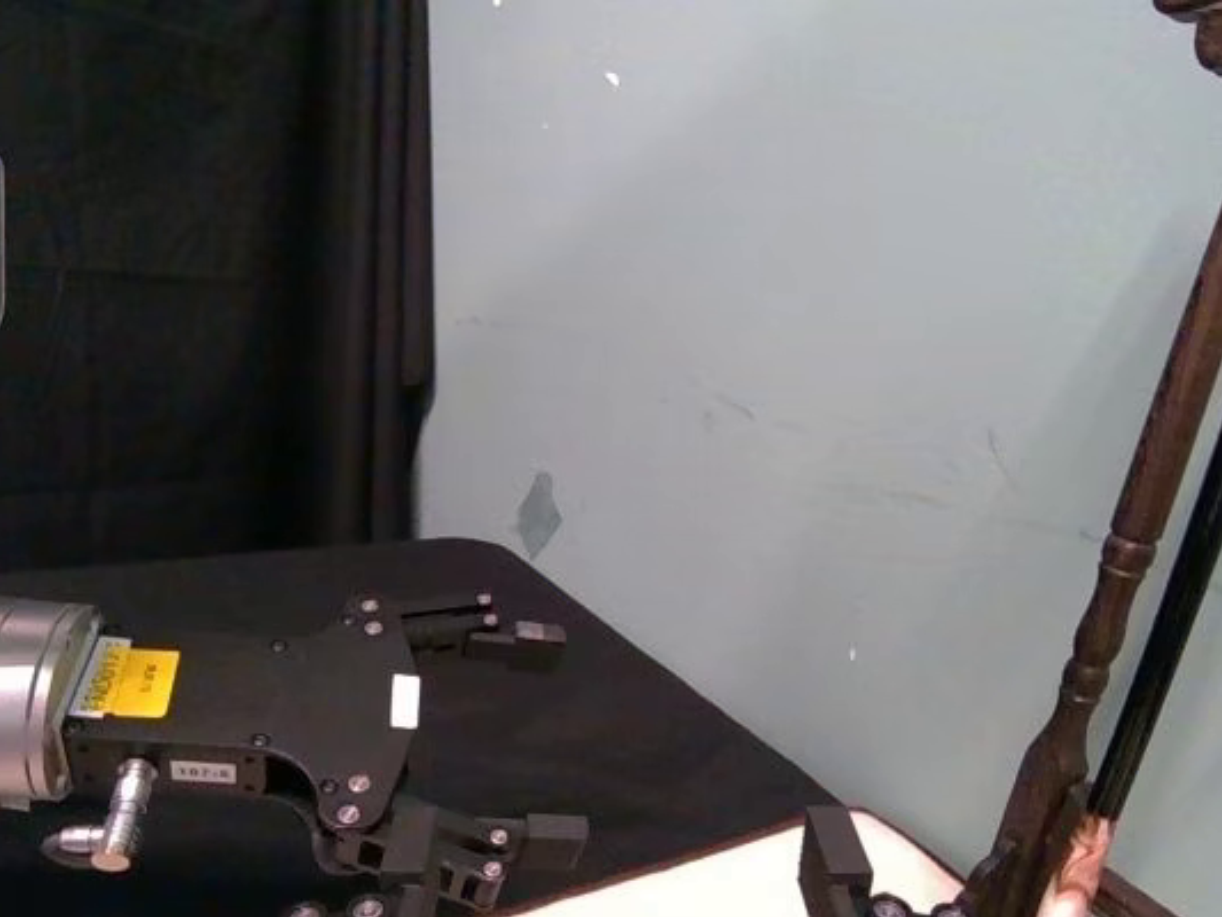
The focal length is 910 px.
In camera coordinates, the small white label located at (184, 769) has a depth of 25.5 centimeters.
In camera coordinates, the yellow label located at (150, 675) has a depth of 26.4 centimeters.
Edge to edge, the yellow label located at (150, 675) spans 1.5 centimeters.
